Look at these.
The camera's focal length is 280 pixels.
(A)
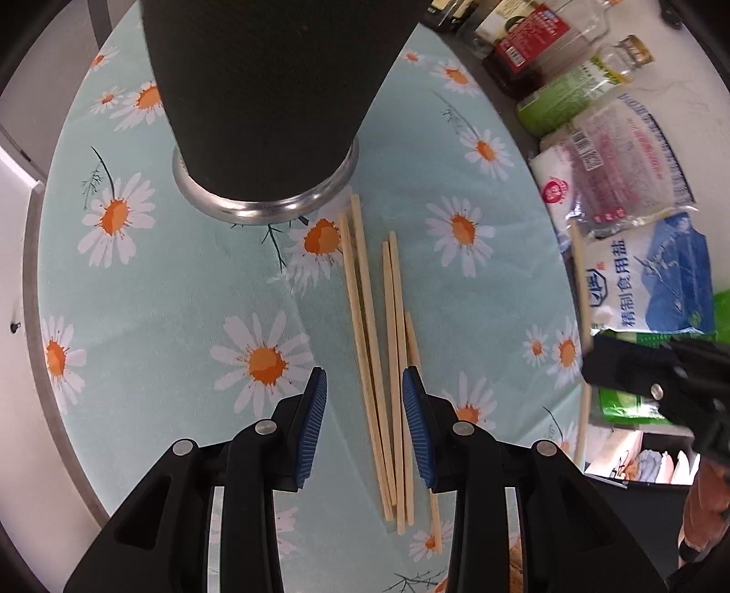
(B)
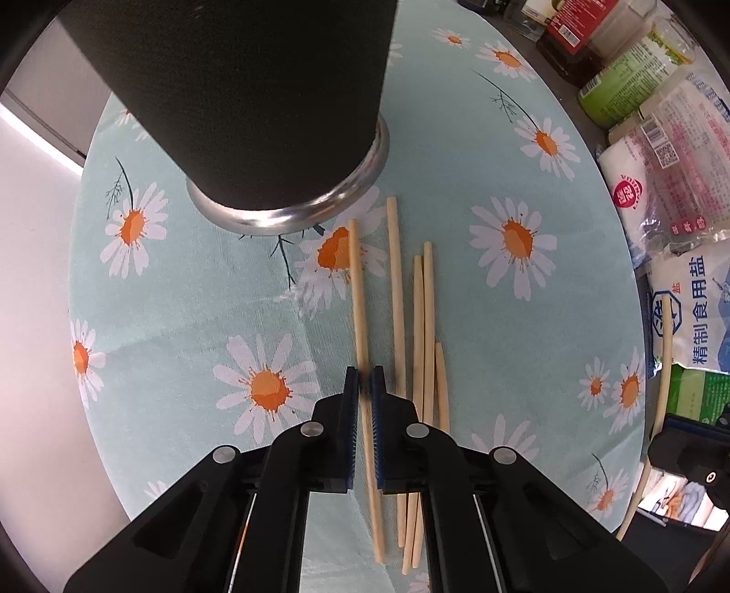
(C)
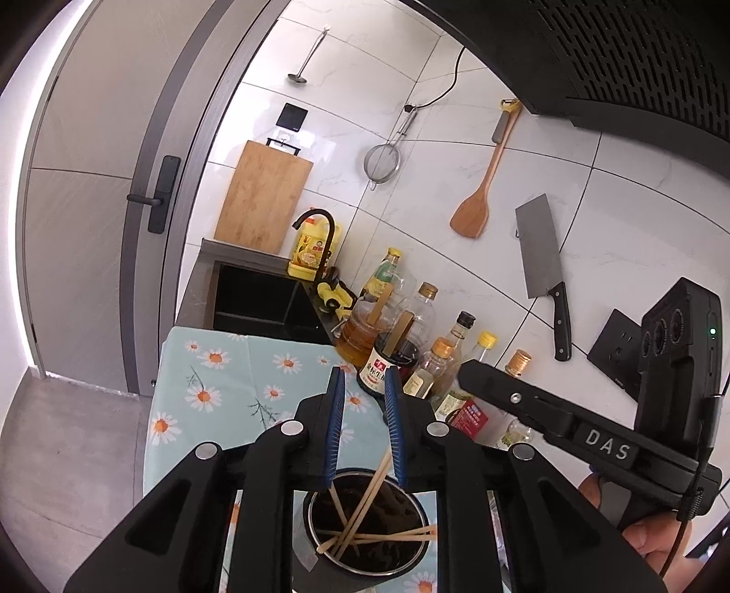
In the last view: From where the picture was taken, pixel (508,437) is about 14.5 inches away.
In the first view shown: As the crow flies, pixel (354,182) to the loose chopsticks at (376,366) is 4.4 inches.
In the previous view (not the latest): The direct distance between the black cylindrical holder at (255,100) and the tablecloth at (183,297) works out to 4.3 inches.
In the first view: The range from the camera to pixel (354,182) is 6.5 inches.
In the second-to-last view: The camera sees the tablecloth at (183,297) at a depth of 4.9 inches.
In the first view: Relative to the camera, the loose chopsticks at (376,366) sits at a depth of 6.0 inches.
